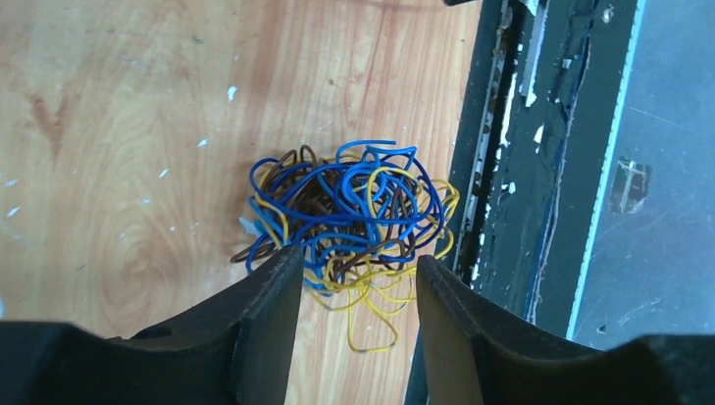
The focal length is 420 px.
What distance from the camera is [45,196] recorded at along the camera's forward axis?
16.4 centimetres

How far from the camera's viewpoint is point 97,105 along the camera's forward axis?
0.552 ft

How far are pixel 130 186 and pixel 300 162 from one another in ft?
0.248

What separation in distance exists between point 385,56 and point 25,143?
167mm

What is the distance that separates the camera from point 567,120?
309mm

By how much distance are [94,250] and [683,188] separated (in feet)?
1.611

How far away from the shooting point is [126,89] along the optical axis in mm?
172

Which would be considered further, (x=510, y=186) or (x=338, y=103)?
(x=510, y=186)

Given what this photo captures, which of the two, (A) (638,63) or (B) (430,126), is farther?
(A) (638,63)

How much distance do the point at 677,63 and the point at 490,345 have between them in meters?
0.428

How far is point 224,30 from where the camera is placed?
0.616ft

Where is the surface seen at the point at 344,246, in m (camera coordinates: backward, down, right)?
(-0.200, 0.021, -0.006)

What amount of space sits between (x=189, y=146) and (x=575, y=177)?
27.6cm

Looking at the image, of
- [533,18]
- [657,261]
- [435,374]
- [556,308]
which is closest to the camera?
[435,374]

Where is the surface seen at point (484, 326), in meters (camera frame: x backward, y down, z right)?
(-0.083, 0.024, 0.025)

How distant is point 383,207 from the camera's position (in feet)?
0.684

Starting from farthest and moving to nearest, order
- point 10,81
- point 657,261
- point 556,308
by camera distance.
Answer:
point 657,261 → point 556,308 → point 10,81

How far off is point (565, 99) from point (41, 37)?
0.306 meters

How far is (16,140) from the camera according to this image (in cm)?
15.7

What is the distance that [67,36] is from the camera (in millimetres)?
160

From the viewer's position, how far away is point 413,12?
0.767 ft

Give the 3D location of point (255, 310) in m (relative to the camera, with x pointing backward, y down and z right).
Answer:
(-0.090, 0.023, -0.022)

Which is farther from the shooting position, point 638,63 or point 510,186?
point 638,63
